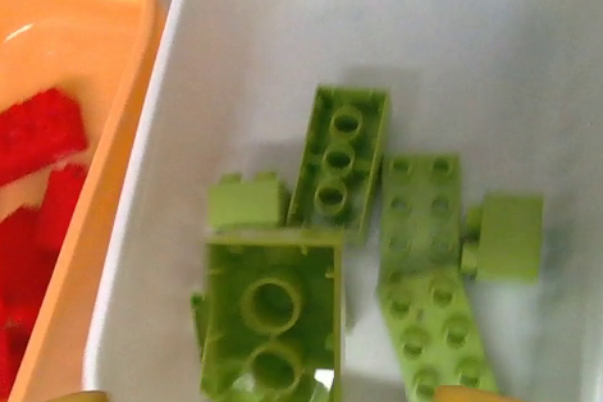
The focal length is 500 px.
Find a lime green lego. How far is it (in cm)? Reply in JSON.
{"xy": [334, 191], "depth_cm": 20.8}
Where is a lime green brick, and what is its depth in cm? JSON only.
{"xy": [255, 204], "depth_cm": 20.5}
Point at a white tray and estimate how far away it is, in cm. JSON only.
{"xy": [506, 31], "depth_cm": 21.5}
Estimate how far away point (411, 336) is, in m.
0.19
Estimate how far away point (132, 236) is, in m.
0.19
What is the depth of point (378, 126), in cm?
20.7
